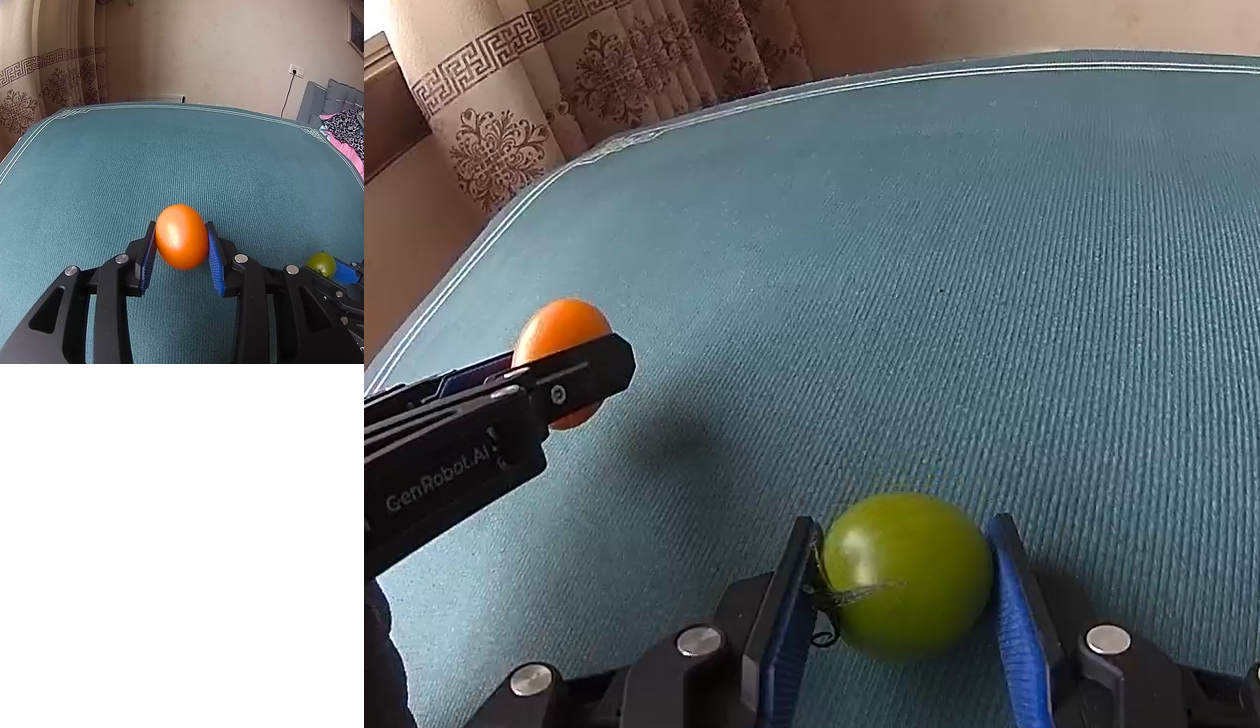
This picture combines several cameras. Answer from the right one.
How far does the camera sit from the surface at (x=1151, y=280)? Somewhere near 16.6 cm.
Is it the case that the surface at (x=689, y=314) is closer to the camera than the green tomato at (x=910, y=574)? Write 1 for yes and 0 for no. 0
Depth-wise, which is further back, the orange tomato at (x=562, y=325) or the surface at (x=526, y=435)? That would be the orange tomato at (x=562, y=325).
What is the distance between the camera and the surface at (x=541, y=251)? The surface at (x=541, y=251) sits about 35.5 cm away.
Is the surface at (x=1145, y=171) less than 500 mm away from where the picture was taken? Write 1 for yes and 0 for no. 1
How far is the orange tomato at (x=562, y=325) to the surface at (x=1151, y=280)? About 19.5 cm, straight-line.
